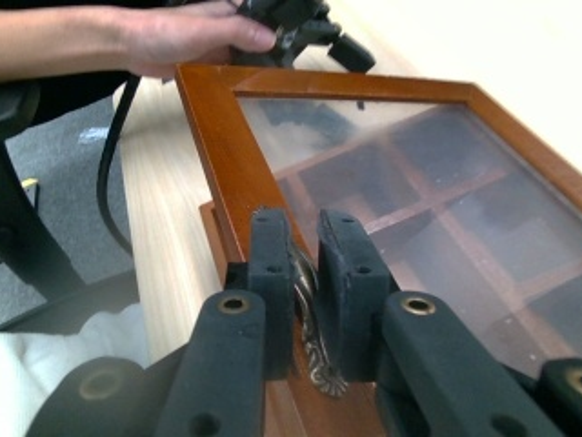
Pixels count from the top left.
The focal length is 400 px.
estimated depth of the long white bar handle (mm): No long white bar handle in view.
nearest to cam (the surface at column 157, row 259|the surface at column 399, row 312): surface at column 399, row 312
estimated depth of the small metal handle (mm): 104
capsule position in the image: Capsule not visible.
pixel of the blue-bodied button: No blue-bodied button in view.
